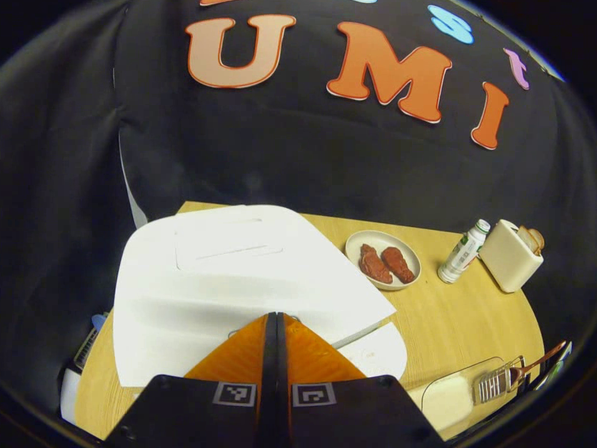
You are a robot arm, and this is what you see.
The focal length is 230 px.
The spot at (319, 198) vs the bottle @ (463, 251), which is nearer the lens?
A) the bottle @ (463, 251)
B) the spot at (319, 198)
A
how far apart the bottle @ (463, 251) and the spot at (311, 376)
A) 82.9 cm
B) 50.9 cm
B
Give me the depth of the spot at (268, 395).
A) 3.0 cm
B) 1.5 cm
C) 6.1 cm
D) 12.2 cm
C
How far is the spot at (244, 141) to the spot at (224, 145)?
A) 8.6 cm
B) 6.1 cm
B
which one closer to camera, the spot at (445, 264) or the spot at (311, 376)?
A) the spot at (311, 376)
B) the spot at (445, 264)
A
